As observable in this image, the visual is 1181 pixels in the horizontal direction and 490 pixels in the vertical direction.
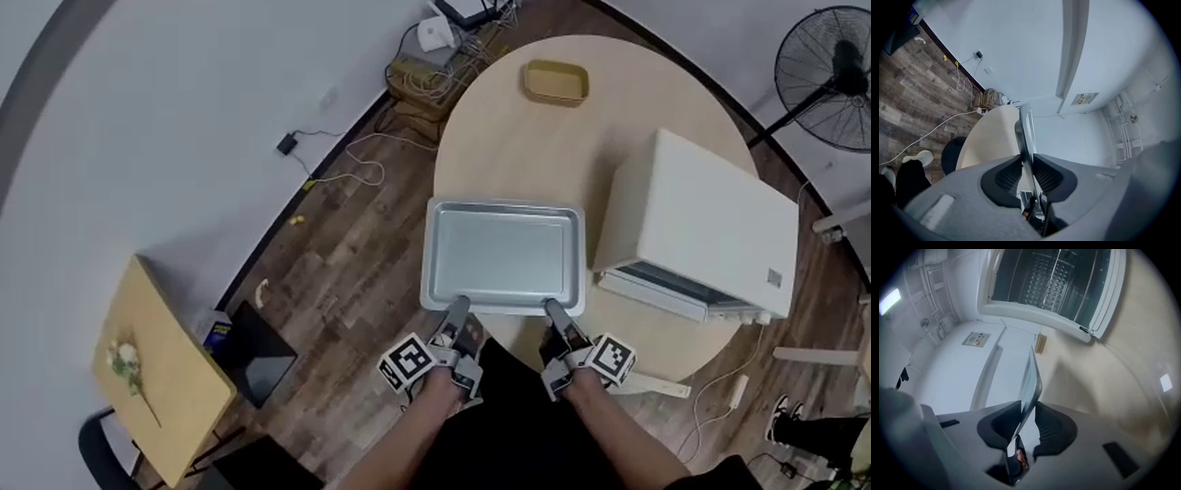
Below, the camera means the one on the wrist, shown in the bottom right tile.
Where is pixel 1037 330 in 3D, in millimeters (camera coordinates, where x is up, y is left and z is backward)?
(917, -203, -1626)

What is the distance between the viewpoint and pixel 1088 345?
152mm

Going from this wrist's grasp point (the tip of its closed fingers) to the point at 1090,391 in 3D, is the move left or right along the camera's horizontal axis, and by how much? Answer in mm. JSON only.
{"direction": "right", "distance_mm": 145}

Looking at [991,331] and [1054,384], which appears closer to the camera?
[1054,384]

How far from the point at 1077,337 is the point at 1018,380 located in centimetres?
116.8

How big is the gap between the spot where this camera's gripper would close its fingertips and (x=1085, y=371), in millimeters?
163

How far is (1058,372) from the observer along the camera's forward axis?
287mm

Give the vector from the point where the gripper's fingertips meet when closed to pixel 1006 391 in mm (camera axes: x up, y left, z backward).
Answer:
(-336, 363, -982)

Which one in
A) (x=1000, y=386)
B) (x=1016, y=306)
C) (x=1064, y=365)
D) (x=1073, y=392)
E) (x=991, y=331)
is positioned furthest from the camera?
(x=991, y=331)

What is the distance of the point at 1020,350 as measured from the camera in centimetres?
147.4

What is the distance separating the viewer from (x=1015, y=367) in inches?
51.98

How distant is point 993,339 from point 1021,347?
624mm

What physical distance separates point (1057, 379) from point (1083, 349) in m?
0.159

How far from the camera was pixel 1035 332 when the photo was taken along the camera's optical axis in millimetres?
1666

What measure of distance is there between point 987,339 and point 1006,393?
3.821ft

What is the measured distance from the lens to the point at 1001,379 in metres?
1.171

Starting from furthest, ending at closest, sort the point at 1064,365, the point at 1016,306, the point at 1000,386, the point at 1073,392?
the point at 1000,386
the point at 1064,365
the point at 1073,392
the point at 1016,306

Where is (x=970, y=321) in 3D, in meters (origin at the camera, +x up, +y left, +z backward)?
(1.377, 1.714, -1.516)

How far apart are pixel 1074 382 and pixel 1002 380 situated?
1.148 m

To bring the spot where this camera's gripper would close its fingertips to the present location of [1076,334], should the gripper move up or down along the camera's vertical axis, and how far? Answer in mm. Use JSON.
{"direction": "up", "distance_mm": 116}

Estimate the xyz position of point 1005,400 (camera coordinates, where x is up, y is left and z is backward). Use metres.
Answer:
(-0.513, 0.363, -1.020)

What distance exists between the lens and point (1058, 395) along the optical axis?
0.246 meters

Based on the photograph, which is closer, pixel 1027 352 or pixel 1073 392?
pixel 1073 392

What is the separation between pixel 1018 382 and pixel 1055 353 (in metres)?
0.972

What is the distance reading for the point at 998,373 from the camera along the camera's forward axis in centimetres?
121.0

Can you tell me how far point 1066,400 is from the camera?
7.77 inches

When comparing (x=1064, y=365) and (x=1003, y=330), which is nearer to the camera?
(x=1064, y=365)
